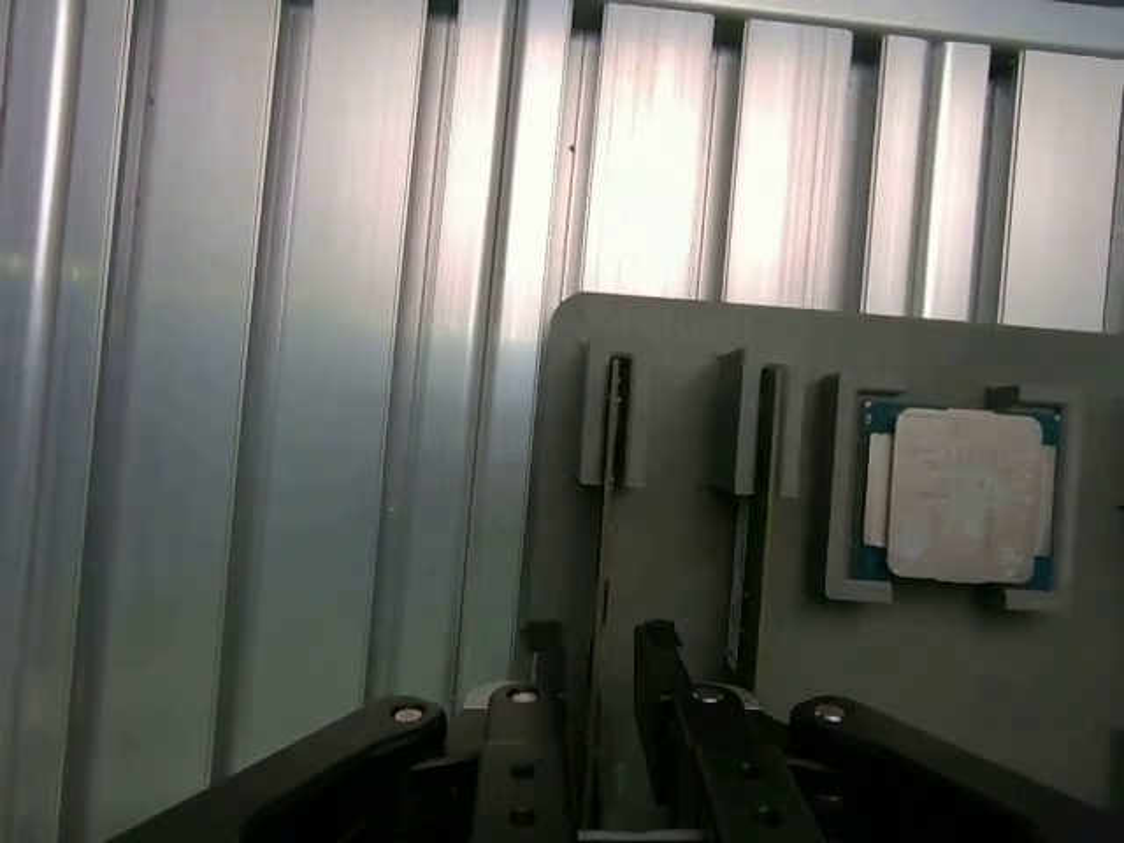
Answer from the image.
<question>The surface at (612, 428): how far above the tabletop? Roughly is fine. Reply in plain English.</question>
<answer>Its height is 1 in.</answer>
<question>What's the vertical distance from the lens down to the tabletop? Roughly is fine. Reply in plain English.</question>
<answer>The camera is at 7 in.</answer>
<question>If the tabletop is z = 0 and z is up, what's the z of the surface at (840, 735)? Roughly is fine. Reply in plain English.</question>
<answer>It's 4 in up.</answer>
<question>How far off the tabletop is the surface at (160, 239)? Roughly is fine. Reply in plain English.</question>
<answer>Its height is 0 in.</answer>
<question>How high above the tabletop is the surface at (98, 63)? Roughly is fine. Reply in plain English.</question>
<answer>Its height is 0 in.</answer>
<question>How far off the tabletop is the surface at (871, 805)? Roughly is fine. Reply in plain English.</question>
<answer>It's 4 in up.</answer>
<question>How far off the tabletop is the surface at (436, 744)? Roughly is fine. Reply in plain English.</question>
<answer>Its height is 3 in.</answer>
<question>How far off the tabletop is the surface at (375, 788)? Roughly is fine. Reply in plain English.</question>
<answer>Its height is 4 in.</answer>
